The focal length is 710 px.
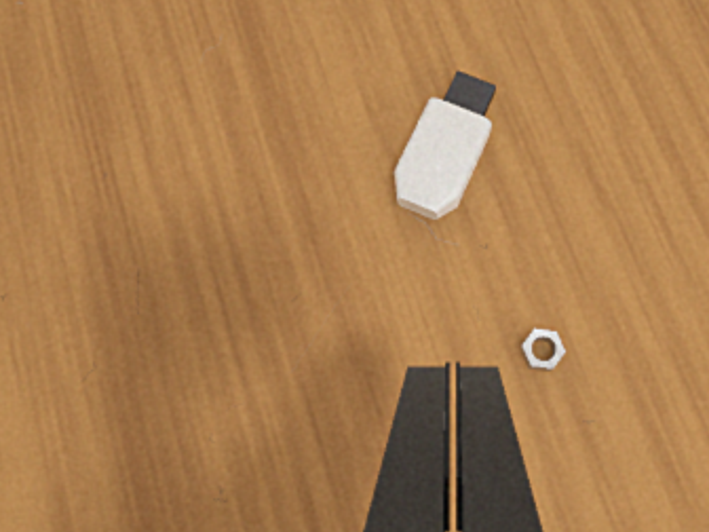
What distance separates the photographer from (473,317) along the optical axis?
18.3 centimetres

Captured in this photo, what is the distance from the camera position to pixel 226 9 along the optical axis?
0.715ft

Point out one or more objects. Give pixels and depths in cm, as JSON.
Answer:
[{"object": "nut", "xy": [553, 345], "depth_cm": 17.5}, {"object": "USB stick", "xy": [444, 148], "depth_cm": 18.8}]

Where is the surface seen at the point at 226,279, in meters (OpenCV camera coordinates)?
(-0.032, 0.004, 0.192)

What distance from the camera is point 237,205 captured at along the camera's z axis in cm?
19.8

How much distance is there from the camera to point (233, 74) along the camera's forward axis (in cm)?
21.1

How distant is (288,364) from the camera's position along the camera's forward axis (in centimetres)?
18.3

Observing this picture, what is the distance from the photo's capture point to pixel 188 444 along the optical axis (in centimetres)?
17.9

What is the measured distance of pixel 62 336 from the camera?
19.0 cm

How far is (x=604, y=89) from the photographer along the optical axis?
20.1 centimetres
